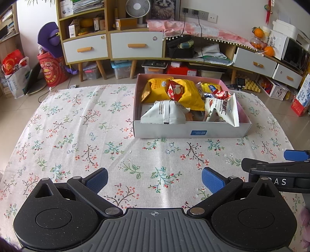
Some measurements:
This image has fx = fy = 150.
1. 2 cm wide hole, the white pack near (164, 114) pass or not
no
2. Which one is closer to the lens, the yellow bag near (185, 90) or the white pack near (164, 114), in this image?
the white pack
